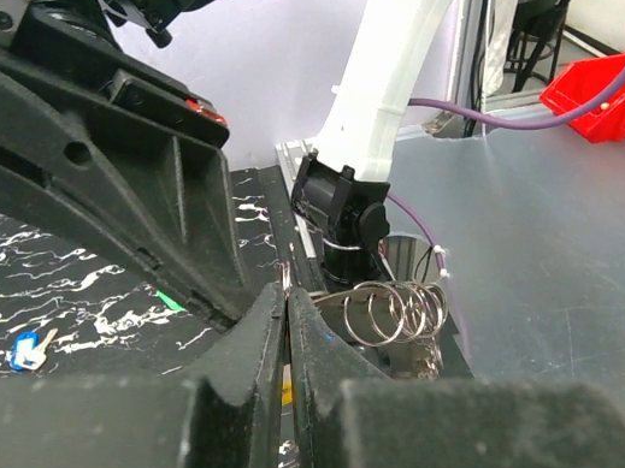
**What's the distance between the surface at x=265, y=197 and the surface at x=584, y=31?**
2.743 metres

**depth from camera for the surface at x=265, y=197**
0.670 metres

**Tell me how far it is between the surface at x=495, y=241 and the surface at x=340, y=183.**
0.246 metres

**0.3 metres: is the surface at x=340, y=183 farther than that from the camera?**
yes

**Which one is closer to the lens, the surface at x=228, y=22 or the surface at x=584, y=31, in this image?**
the surface at x=228, y=22

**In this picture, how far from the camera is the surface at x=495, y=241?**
0.571 metres

